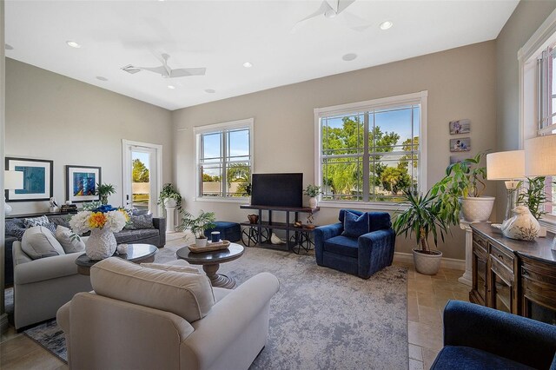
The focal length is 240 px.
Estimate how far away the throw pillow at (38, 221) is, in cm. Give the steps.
Opposite edges: (23, 224), (49, 220)
Physical size ≈ 37.1 cm
Size in pixels = sqrt((49 - 23)^2 + (224 - 220)^2) = 26 px
Depth = focal length * physical size / size in pixels = 240 * 37.1 / 26 = 342.5 cm
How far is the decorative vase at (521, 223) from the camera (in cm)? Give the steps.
Opposite edges: (501, 226), (540, 226)
Physical size ≈ 29.3 cm
Size in pixels = 540 - 501 = 39 px
Depth = focal length * physical size / size in pixels = 240 * 29.3 / 39 = 180.3 cm
